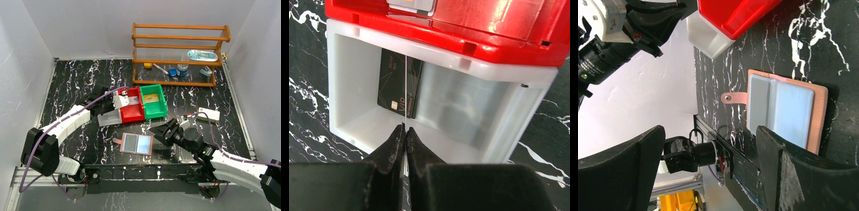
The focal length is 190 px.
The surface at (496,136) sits 16.5 centimetres from the camera.
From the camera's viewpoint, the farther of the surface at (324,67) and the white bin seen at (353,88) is the surface at (324,67).
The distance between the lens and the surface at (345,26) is 14.6 centimetres.
